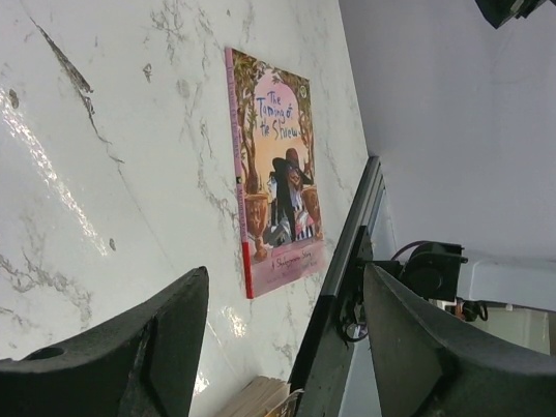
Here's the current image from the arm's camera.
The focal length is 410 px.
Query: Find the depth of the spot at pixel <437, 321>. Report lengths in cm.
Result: It's roughly 9.1 centimetres from the lens.
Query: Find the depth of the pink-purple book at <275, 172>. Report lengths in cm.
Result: It's roughly 36.5 centimetres from the lens.
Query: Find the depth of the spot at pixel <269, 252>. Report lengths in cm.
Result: It's roughly 34.9 centimetres from the lens.
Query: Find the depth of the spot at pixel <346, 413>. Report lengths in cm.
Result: It's roughly 52.7 centimetres from the lens.
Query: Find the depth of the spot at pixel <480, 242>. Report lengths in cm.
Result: It's roughly 82.9 centimetres from the lens.
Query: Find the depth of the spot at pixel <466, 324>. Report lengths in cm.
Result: It's roughly 9.0 centimetres from the lens.
